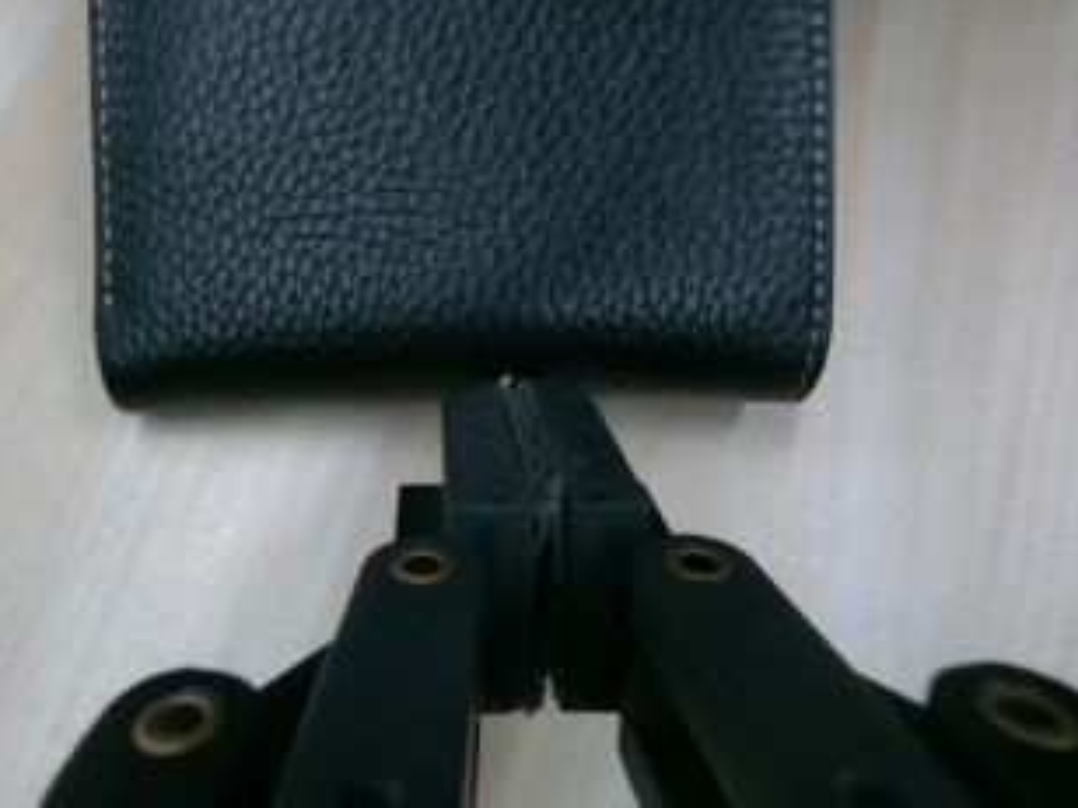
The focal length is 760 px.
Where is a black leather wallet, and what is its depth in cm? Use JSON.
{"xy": [463, 173], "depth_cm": 10.1}
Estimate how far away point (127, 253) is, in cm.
10.6
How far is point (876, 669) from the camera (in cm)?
11.1
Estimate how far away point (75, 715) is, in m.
0.11
